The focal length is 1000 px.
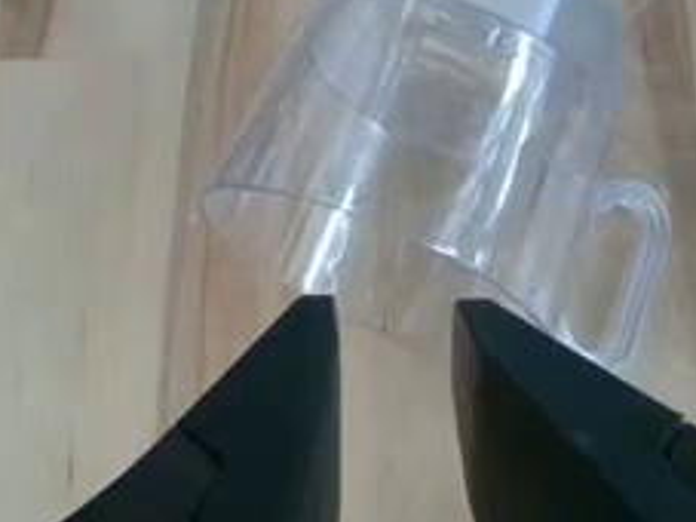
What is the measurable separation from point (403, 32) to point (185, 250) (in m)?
0.081

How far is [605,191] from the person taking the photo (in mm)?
227

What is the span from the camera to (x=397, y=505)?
0.702 feet

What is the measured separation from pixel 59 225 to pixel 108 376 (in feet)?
0.132

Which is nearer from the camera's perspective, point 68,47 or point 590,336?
point 590,336

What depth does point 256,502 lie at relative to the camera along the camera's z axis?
0.064m

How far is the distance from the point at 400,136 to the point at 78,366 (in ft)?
0.311

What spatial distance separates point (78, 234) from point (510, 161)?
10.8 cm

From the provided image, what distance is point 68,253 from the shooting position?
0.786 feet

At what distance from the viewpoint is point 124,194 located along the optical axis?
0.797 feet

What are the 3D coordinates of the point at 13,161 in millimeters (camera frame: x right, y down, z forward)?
(-85, -25, 249)

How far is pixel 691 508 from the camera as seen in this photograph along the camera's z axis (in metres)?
0.066

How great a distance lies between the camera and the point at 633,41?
0.238m

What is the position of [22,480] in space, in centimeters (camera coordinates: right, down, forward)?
(-7.2, 4.8, 22.5)

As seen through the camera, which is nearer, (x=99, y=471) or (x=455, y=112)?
(x=455, y=112)

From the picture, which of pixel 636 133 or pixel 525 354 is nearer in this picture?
pixel 525 354

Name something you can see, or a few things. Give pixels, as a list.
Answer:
- clear cup [439,133]

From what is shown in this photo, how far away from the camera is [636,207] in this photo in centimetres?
22.6
